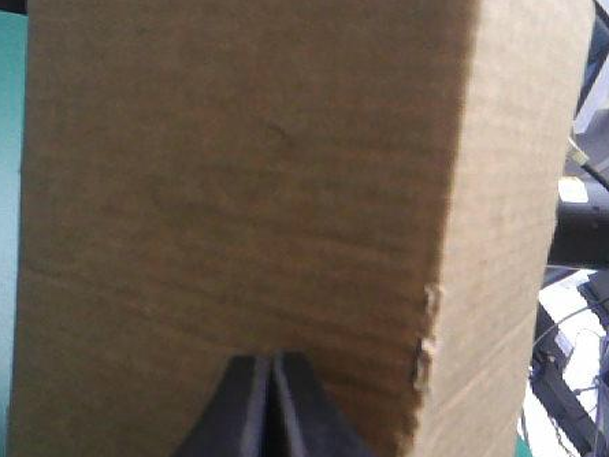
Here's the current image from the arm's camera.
Q: Point (59, 21) is further than point (427, 51) by how much in centimeters?
A: 3.2 centimetres
Q: Depth estimate for point (60, 189), please. (Unit: centimeters)
A: 14.5 centimetres
Q: In this picture, how far from the camera is point (361, 181) in centimeters?
A: 11.4 centimetres
Q: How far is point (300, 208) from me, looking through this camera in centimeters?
A: 11.9 centimetres
Q: how far away is point (464, 92) from the camera in this shot
(Unit: centimeters)
A: 10.4 centimetres
Q: how far away is point (6, 132) from the camera in this shot
(Unit: centimeters)
A: 57.2 centimetres
